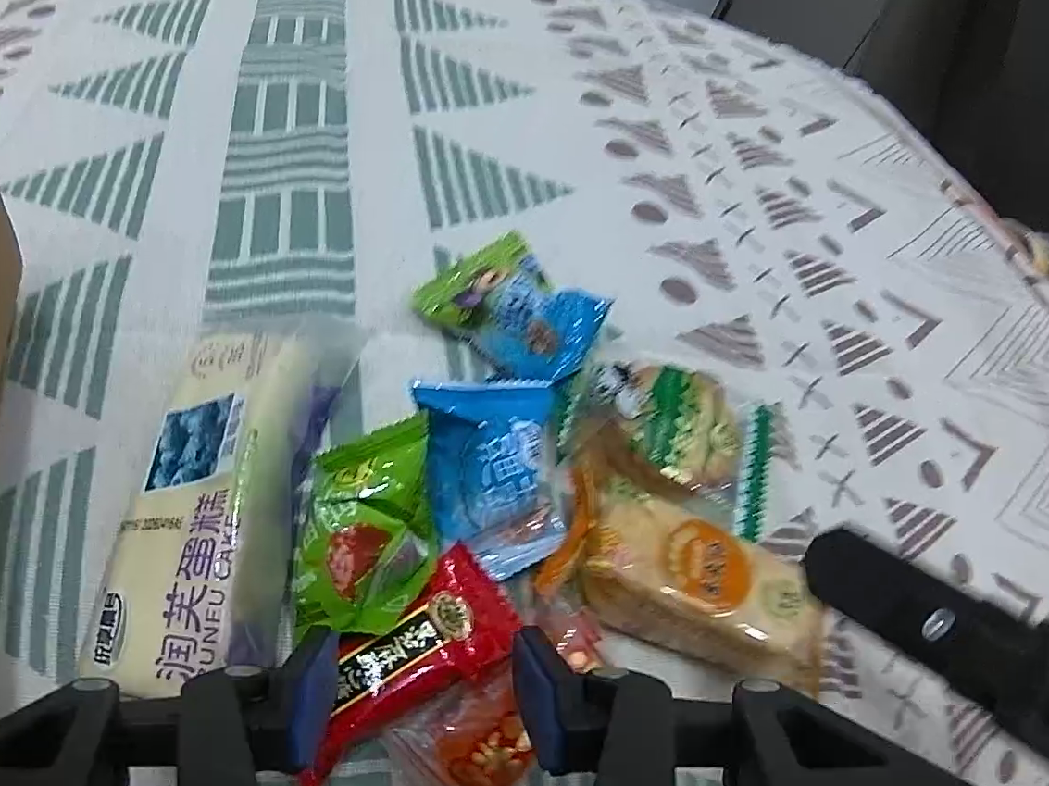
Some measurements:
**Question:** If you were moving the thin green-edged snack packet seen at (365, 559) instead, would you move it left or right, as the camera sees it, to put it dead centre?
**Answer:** Right

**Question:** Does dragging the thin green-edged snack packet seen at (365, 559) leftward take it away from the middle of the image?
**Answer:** Yes

